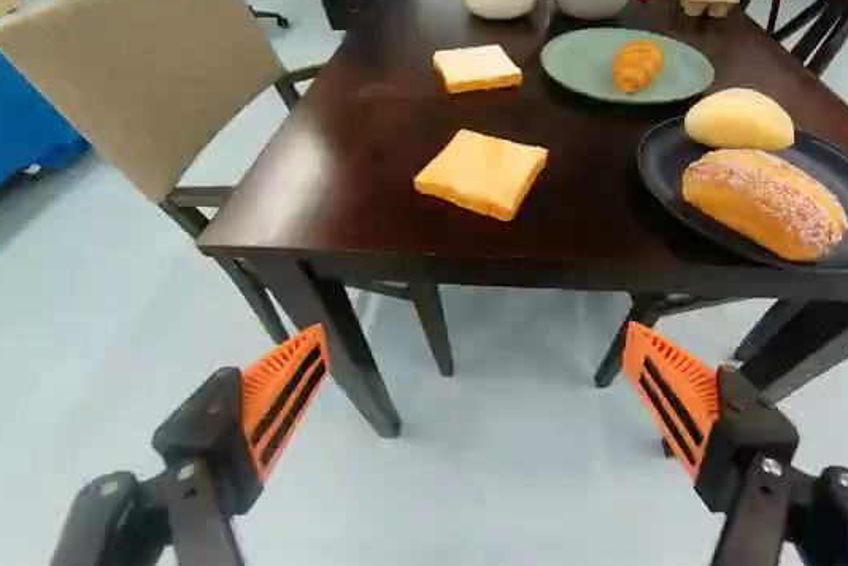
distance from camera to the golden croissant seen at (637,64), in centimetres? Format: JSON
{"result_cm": 53.1}
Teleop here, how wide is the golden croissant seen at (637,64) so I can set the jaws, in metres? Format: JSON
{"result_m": 0.066}
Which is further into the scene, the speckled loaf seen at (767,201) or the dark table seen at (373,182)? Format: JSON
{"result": "dark table"}
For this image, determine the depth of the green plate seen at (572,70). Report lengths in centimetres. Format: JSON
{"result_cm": 58.4}
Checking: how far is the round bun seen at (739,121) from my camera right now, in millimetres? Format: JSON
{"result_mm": 413}
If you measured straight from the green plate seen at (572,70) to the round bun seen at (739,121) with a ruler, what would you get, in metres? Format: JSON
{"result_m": 0.261}
